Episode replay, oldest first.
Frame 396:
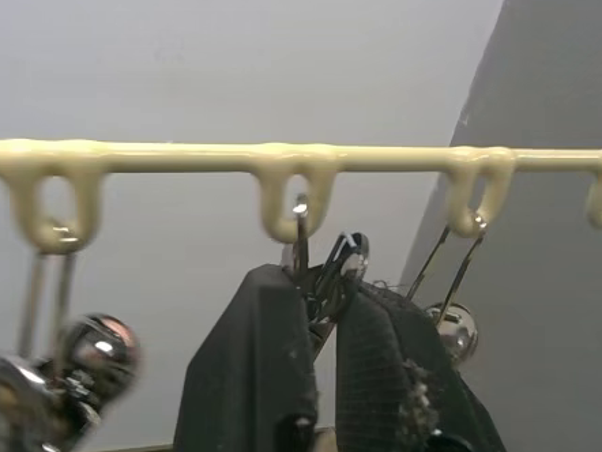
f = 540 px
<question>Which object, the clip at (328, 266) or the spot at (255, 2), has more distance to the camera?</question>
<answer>the spot at (255, 2)</answer>
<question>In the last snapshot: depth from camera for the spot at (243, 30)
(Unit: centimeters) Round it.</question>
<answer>around 74 centimeters</answer>
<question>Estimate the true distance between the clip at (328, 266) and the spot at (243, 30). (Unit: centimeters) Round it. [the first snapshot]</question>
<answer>around 69 centimeters</answer>
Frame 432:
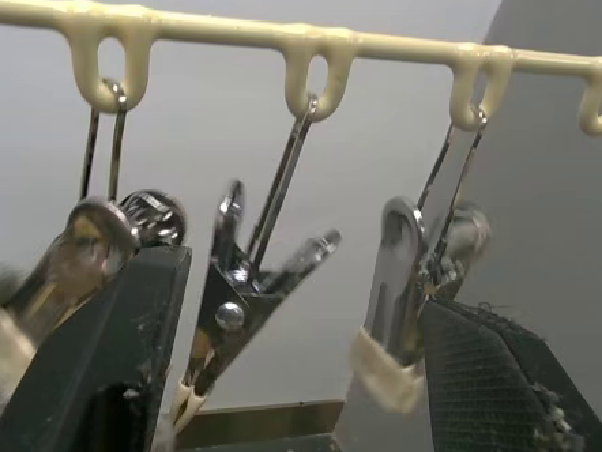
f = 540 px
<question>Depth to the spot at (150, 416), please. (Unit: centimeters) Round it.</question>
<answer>around 6 centimeters</answer>
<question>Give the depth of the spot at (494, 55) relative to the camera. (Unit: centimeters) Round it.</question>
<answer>around 17 centimeters</answer>
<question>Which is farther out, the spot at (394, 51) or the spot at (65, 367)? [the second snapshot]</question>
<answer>the spot at (394, 51)</answer>
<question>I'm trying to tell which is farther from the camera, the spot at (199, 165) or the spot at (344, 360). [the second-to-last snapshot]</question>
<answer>the spot at (199, 165)</answer>
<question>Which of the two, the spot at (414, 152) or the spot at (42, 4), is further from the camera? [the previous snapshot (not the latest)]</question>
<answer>the spot at (42, 4)</answer>
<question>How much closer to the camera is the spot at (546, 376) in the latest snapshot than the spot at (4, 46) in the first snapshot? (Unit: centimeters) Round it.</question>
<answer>55 centimeters</answer>
